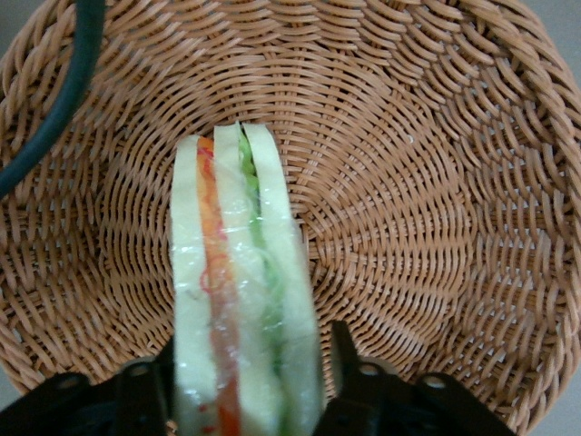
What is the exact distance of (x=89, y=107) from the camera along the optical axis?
17.1cm

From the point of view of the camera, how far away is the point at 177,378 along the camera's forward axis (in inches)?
4.80

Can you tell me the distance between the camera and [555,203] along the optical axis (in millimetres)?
155

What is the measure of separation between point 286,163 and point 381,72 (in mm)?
68

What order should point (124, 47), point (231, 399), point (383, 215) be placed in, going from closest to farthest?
point (231, 399), point (124, 47), point (383, 215)

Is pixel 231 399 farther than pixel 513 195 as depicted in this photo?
No

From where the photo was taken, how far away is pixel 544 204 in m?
0.160

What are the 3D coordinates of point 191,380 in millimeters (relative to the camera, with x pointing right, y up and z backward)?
(-35, -55, -122)

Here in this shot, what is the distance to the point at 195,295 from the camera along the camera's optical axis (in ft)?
0.430

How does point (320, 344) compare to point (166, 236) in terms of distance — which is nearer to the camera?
point (320, 344)

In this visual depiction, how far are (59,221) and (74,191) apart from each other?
1.8cm

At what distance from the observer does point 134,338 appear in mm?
215

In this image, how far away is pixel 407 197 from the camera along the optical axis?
0.191 meters

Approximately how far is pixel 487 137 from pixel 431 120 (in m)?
0.029

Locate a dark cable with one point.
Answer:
[68, 95]

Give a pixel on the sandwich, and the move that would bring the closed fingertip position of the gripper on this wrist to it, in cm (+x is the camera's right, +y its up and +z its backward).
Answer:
(241, 291), offset (-0.7, 2.7, 3.2)

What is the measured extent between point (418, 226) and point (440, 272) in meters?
0.030

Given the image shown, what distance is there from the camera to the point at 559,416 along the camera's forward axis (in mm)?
233

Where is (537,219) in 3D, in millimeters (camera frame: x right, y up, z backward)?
(115, 2, -164)
